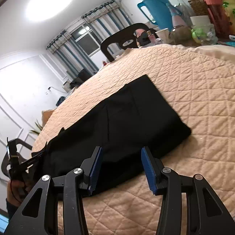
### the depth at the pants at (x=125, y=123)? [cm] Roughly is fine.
17 centimetres

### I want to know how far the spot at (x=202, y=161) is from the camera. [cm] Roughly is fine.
9 centimetres

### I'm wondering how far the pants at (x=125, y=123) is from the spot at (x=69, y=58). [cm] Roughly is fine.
465 centimetres

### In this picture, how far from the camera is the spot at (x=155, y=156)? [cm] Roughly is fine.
12 centimetres

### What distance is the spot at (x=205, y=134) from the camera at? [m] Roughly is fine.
0.10 metres

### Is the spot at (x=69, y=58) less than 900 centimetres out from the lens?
yes

